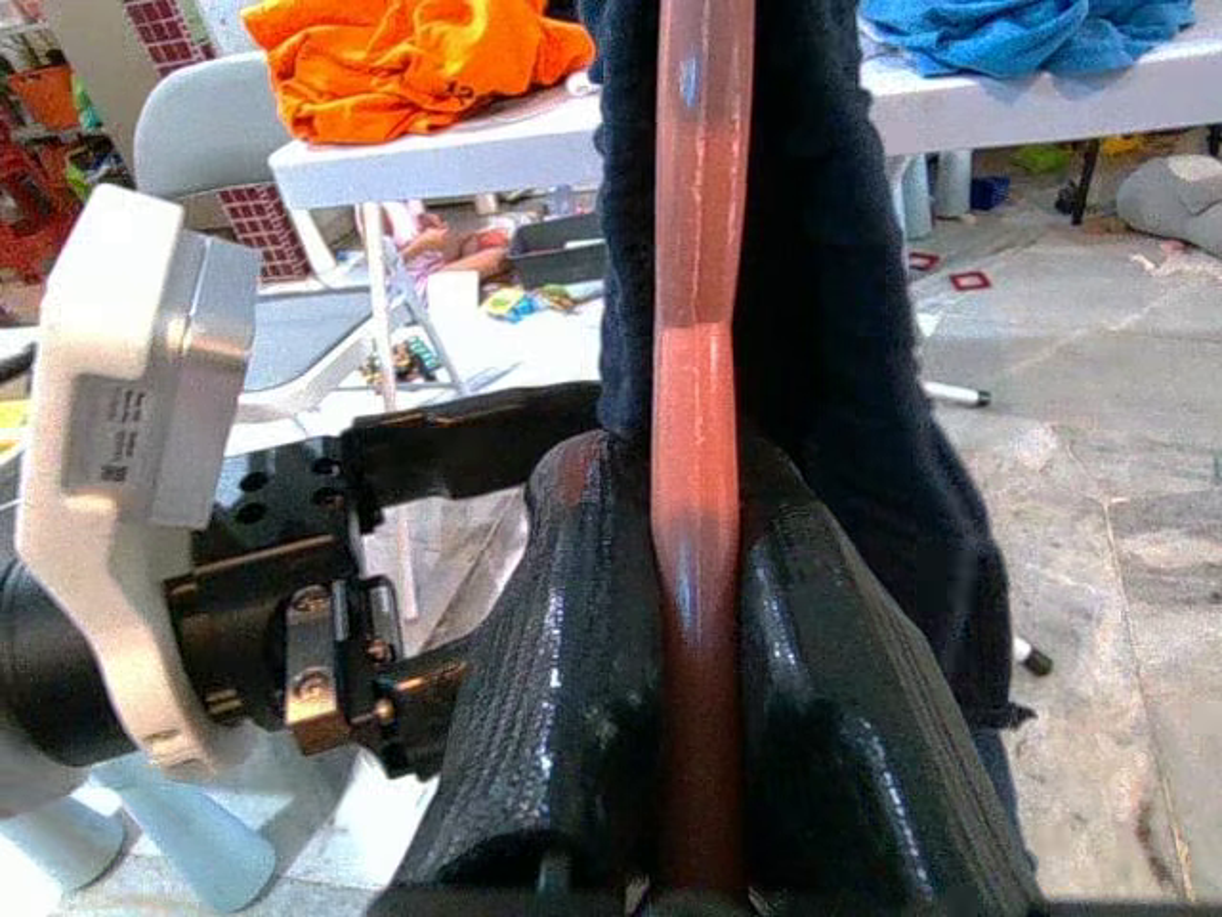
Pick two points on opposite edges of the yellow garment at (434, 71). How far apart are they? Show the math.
Physical span ≈ 25.8 cm
Edges: (272, 71), (569, 71)
Span in pixels = 569 − 272 = 297 px
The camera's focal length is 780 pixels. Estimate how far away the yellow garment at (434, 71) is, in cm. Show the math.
Distance from the camera = focal length × physical span ÷ span in pixels = 780 × 25.8 ÷ 297 = 67.8 cm
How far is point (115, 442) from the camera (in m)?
0.114
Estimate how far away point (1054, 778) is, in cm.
84.6
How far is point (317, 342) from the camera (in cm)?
110.7
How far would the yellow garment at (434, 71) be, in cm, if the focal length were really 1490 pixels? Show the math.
Distance from the camera = focal length × physical span ÷ span in pixels = 1490 × 25.8 ÷ 297 = 129.4 cm
